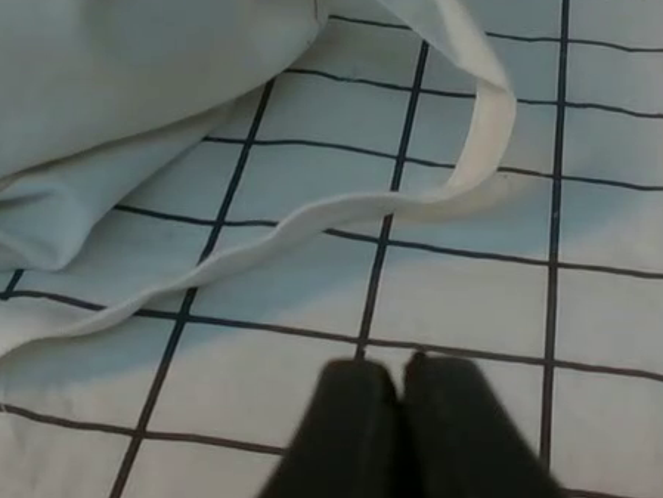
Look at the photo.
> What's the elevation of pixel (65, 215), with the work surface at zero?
Its height is 21 mm.
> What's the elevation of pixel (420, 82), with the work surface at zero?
It's 0 mm up.
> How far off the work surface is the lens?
It's 252 mm up.
